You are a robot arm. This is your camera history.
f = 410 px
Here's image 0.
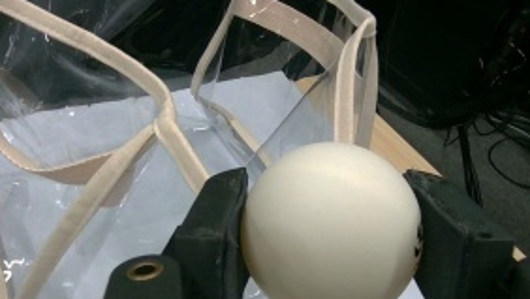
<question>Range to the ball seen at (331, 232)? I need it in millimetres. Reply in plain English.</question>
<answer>Somewhere near 79 millimeters.</answer>
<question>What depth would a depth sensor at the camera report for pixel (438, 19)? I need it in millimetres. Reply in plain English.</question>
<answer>Approximately 1385 millimeters.</answer>
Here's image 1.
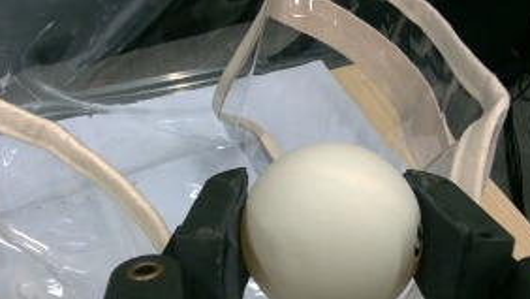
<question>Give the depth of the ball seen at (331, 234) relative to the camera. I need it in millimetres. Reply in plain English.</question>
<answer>Depth: 77 millimeters.</answer>
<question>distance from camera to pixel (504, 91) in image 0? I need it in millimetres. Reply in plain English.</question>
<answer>1687 millimeters from the camera.</answer>
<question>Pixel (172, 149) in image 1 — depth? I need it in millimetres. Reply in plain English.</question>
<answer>Close to 357 millimeters.</answer>
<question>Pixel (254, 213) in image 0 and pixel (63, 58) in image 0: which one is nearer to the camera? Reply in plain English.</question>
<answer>I'd say pixel (254, 213) in image 0.</answer>
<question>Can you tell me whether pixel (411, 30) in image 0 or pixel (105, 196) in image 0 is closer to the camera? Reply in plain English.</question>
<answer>Pixel (105, 196) in image 0 is in front.</answer>
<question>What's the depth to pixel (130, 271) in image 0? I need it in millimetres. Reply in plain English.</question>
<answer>About 68 millimeters from the camera.</answer>
